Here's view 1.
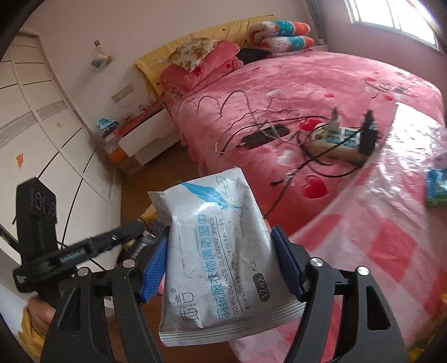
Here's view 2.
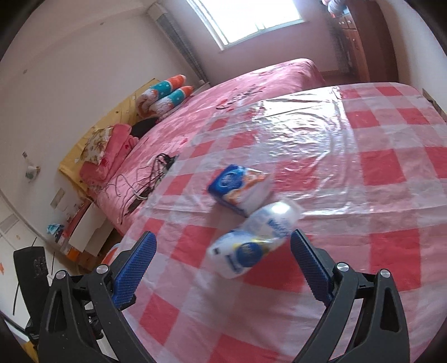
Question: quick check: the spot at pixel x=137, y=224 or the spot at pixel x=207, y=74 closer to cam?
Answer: the spot at pixel x=137, y=224

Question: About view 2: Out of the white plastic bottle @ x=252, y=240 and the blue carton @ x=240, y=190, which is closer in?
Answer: the white plastic bottle

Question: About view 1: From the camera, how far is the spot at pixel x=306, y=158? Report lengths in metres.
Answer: ~0.353 m

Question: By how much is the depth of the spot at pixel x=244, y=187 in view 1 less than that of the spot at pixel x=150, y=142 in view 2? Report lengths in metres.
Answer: 1.154 m

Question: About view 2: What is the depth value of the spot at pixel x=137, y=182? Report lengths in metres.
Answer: ~0.805 m

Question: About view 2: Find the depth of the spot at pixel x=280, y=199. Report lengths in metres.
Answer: ~0.191 m

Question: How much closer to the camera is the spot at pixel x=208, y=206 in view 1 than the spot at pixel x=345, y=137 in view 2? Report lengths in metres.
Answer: 0.075 m

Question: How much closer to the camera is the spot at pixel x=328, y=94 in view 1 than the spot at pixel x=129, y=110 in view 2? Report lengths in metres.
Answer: 1.354 m

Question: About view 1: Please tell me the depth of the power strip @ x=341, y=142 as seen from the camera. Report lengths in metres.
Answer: ~0.319 m

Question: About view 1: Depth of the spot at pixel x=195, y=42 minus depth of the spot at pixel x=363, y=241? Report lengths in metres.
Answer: ~0.922 m

